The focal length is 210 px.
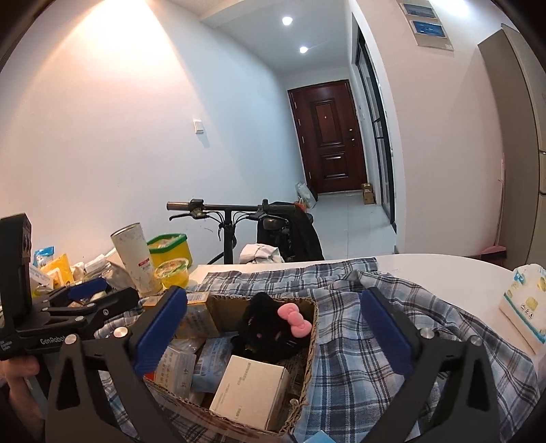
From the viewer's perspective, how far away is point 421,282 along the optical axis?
29.1cm

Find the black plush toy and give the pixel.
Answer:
(269, 327)

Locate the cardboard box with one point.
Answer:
(309, 354)

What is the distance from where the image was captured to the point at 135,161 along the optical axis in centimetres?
80.3

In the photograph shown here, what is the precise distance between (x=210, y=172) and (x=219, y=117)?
50.1cm

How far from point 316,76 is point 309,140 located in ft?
4.324

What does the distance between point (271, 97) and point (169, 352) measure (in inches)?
121.72

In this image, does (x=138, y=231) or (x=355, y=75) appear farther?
(x=355, y=75)

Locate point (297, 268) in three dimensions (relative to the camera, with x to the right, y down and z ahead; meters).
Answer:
(0.054, 0.085, 0.439)

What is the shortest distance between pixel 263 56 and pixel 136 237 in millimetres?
3135

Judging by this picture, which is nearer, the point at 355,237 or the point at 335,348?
the point at 335,348

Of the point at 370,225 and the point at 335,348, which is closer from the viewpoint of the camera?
the point at 335,348

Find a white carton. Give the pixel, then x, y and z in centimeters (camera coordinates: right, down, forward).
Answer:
(248,391), at (-1.6, 11.1, 11.0)

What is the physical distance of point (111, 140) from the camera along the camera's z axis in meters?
0.661

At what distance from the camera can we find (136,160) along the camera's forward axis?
2.655 feet

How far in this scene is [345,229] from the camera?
2.375m

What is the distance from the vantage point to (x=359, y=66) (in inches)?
82.42

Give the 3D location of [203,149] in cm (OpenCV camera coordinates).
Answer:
(-45.9, -52.3, 128.2)

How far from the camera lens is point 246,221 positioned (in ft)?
5.837

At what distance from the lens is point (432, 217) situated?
112.4 centimetres
